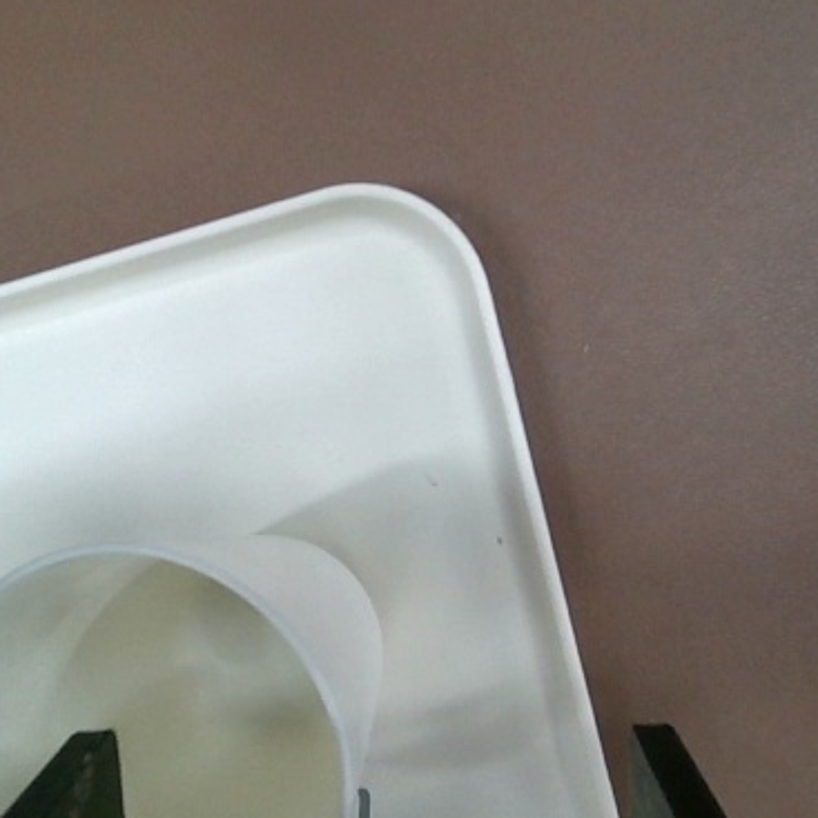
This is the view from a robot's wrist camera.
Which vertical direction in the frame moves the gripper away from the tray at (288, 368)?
down
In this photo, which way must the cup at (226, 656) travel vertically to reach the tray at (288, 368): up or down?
up
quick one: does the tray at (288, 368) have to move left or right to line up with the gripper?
right
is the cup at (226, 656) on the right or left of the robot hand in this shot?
left
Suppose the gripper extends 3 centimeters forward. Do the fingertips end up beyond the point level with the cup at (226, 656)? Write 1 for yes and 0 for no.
0
